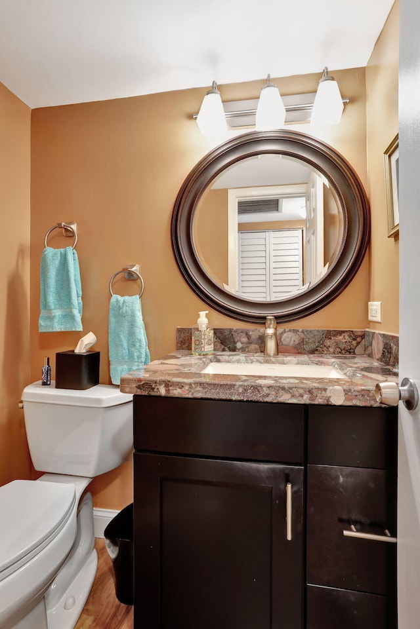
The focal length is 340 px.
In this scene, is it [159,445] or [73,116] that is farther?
[73,116]

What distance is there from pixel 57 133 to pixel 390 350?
1.83 m

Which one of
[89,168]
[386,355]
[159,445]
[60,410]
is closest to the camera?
[159,445]

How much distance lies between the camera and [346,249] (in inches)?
56.5

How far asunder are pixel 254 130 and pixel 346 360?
1070 millimetres

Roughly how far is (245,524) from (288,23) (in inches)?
65.8

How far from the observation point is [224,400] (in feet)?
2.99

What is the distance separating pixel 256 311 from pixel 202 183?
64 centimetres

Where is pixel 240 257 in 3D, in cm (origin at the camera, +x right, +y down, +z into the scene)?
(14, -26, 152)

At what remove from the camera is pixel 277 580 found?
877 millimetres

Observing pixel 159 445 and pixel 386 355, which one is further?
pixel 386 355

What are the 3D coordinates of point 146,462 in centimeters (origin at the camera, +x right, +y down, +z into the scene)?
(-18, 42, 95)

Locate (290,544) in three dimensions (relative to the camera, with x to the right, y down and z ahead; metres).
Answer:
(0.21, 0.59, 0.87)

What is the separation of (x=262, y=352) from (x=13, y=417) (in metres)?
1.25

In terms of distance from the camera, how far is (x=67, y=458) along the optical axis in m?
1.43

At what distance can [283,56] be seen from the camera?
1.40 m

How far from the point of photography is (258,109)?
1414mm

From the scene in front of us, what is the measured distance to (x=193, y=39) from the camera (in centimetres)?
132

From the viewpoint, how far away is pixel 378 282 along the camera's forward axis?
4.34 feet

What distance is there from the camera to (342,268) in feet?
4.72

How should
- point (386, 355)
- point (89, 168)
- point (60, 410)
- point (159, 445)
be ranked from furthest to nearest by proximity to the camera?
point (89, 168) > point (60, 410) > point (386, 355) > point (159, 445)

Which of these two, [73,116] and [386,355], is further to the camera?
[73,116]

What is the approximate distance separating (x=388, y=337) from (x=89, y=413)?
118 cm
